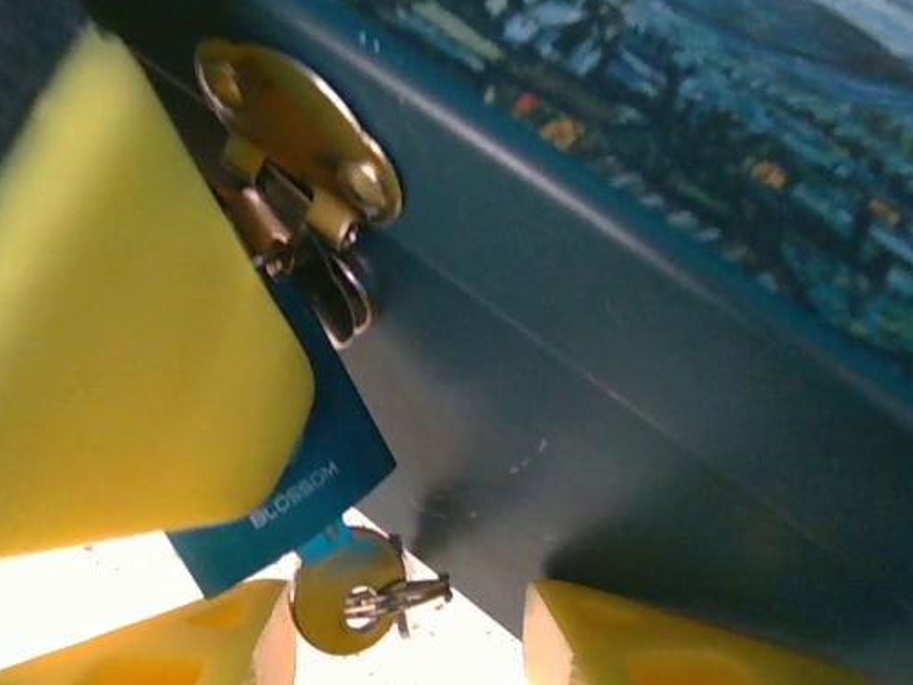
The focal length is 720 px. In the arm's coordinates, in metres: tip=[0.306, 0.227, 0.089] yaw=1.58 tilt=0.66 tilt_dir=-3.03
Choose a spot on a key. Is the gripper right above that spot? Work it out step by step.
Key: at (346, 598)
Going straight down, the gripper lands at: (409, 614)
Offset right in the image: about -0.007 m
Offset up in the image: about 0.003 m
Image right, in the arm's axes = (cos(yaw), sin(yaw)) = (cos(1.58), sin(1.58)) = (-0.009, 1.000)
Image up, in the arm's axes = (-sin(yaw), cos(yaw)) = (-1.000, -0.009)
Move = offset right * image right + offset up * image up = -0.007 * (-0.009, 1.000) + 0.003 * (-1.000, -0.009) = (-0.003, -0.007) m
Target = tip + move = (0.306, 0.227) + (-0.003, -0.007) = (0.303, 0.220) m
Distance to move = sqrt((-0.003)^2 + (-0.007)^2) = 0.008 m
Lined up (within 0.02 m)? 0.008 < 0.02, so yes
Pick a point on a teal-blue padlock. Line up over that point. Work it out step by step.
Teal-blue padlock: at (309, 474)
Going straight down, the gripper lands at: (409, 614)
Offset right in the image: about -0.008 m
Offset up in the image: about 0.017 m
Image right, in the arm's axes = (cos(yaw), sin(yaw)) = (cos(1.58), sin(1.58)) = (-0.009, 1.000)
Image up, in the arm's axes = (-sin(yaw), cos(yaw)) = (-1.000, -0.009)
Move = offset right * image right + offset up * image up = -0.008 * (-0.009, 1.000) + 0.017 * (-1.000, -0.009) = (-0.017, -0.008) m
Target = tip + move = (0.306, 0.227) + (-0.017, -0.008) = (0.289, 0.219) m
Distance to move = sqrt((-0.017)^2 + (-0.008)^2) = 0.019 m
Lined up to begin with (within 0.02 m)? 0.019 < 0.02, so yes
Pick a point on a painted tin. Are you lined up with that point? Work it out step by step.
Painted tin: at (689, 178)
Going straight down, the gripper lands at: (409, 614)
Offset right in the image: about 0.023 m
Offset up in the image: about 0.036 m
Image right, in the arm's axes = (cos(yaw), sin(yaw)) = (cos(1.58), sin(1.58)) = (-0.009, 1.000)
Image up, in the arm's axes = (-sin(yaw), cos(yaw)) = (-1.000, -0.009)
Move = offset right * image right + offset up * image up = 0.023 * (-0.009, 1.000) + 0.036 * (-1.000, -0.009) = (-0.036, 0.023) m
Target = tip + move = (0.306, 0.227) + (-0.036, 0.023) = (0.270, 0.250) m
Distance to move = sqrt((-0.036)^2 + 0.023^2) = 0.043 m
Lined up (within 0.02 m)? 0.043 >= 0.02, so no
